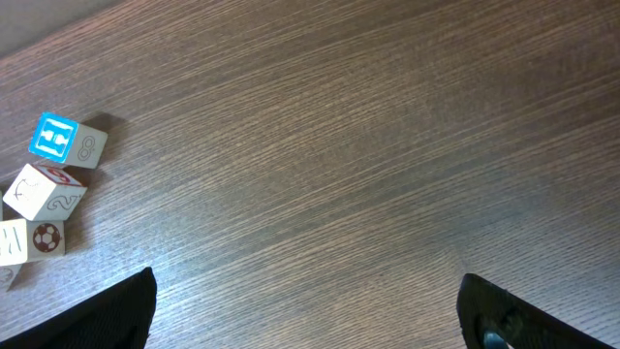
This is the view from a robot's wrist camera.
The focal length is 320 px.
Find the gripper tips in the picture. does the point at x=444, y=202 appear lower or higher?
higher

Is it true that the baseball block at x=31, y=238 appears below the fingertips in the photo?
no

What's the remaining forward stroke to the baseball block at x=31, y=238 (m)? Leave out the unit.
0.101

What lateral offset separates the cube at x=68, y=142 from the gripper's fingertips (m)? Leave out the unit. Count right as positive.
-0.166

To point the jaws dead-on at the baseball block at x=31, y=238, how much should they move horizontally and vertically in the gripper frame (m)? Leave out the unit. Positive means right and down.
(-0.189, 0.058)

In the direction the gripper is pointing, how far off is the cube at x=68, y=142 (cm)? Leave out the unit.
13.2

